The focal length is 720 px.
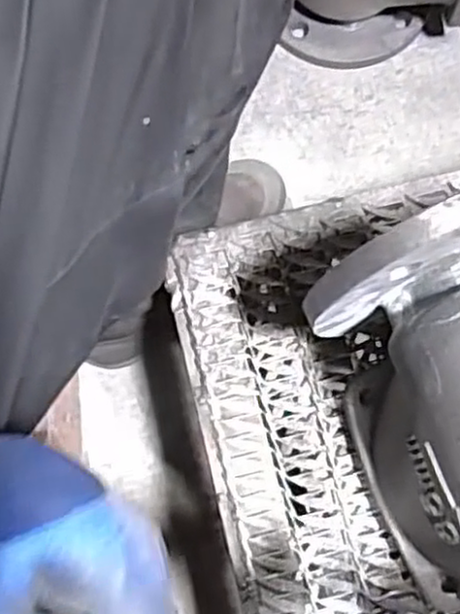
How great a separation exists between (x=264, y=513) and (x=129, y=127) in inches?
9.68

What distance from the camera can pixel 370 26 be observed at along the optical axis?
0.693 meters

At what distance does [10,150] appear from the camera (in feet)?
0.945

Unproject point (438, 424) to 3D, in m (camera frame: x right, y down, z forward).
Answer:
(0.093, 0.052, 0.313)

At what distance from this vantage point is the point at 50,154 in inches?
11.92

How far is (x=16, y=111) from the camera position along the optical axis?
11.17 inches

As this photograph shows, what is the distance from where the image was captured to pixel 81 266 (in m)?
0.345

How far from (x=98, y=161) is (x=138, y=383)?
1.230ft

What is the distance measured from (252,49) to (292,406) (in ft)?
0.721

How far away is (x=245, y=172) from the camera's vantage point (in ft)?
2.153

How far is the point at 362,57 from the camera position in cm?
70.4

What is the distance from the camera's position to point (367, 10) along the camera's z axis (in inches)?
26.22

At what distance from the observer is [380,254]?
0.936 feet

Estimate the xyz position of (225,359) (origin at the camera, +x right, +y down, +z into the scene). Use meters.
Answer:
(-0.001, 0.033, 0.460)

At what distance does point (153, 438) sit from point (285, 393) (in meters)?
0.236

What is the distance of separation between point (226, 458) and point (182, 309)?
0.097m

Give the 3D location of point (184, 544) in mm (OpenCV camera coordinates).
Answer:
(-36, 201, 622)
